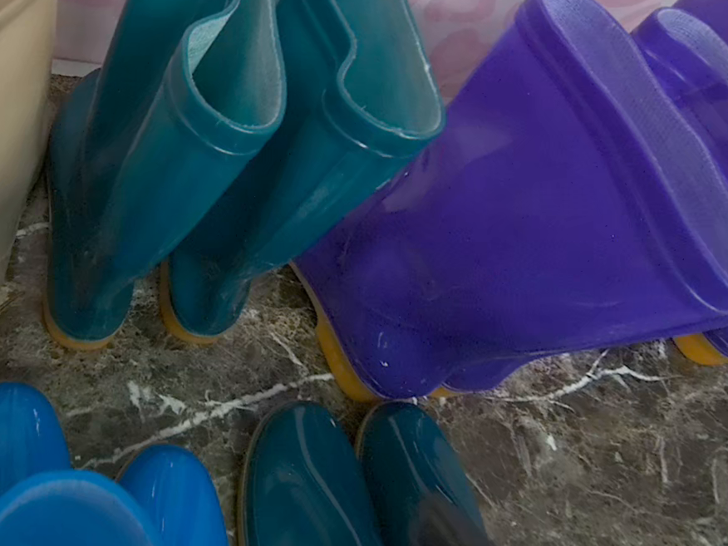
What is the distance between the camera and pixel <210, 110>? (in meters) 0.17 meters
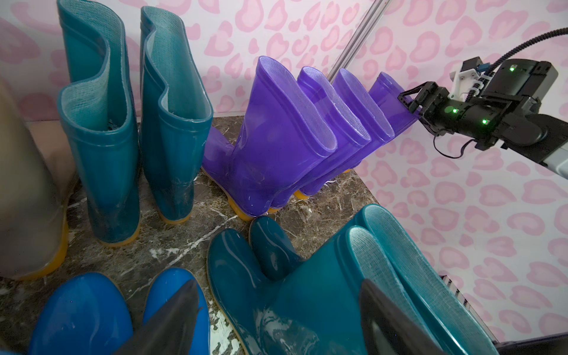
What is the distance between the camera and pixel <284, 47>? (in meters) 0.56 meters
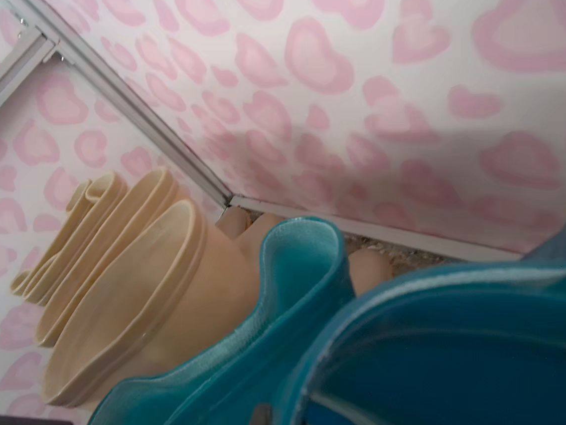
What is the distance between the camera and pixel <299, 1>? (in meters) 0.28 meters
